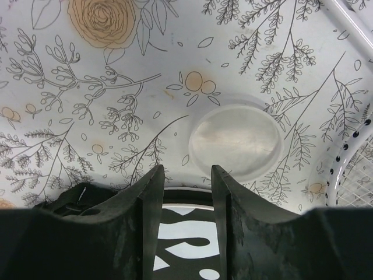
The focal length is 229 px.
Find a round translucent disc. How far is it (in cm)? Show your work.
Position in the image: (236, 140)
Edges: (191, 132), (282, 151)
Apparent span = sqrt((282 - 191)^2 + (151 - 132)^2) = 93 px
Actual span ≈ 6.7 cm
Depth = focal length * actual span / apparent span = 229 * 6.7 / 93 = 16.5 cm
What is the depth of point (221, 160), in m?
0.18
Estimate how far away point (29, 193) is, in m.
0.21
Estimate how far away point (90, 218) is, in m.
0.07
